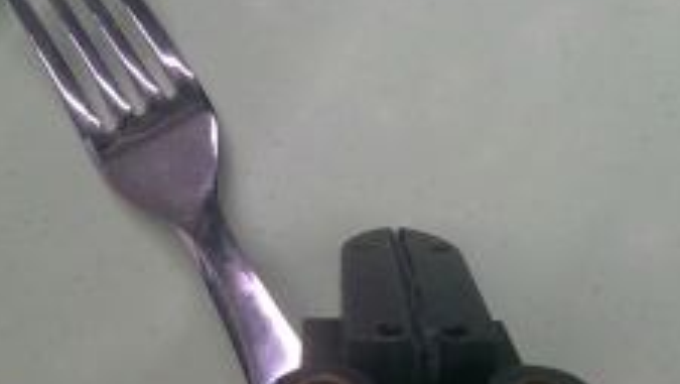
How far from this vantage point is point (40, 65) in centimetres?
13.1

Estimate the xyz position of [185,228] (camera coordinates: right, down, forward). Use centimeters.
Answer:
(-2.8, 0.7, 11.9)

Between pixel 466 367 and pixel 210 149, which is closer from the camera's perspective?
pixel 466 367

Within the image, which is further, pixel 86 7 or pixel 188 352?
pixel 86 7

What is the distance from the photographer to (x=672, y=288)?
113 mm

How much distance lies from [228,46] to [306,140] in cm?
2.5

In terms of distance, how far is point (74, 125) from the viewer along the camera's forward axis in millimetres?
127

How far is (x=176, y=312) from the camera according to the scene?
115mm

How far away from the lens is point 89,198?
0.122m

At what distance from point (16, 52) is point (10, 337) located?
0.057m

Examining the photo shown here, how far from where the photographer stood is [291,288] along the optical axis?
0.116 m

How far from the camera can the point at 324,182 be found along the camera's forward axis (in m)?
0.122

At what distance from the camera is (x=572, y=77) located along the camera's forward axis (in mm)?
126

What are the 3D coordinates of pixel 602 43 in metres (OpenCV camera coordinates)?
(0.050, -0.028, 0.128)

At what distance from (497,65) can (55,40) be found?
8.7cm

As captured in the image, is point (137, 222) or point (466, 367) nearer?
point (466, 367)

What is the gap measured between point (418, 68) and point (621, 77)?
38 millimetres

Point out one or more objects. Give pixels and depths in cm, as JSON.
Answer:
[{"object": "metal fork", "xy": [143, 113], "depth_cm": 12.6}]
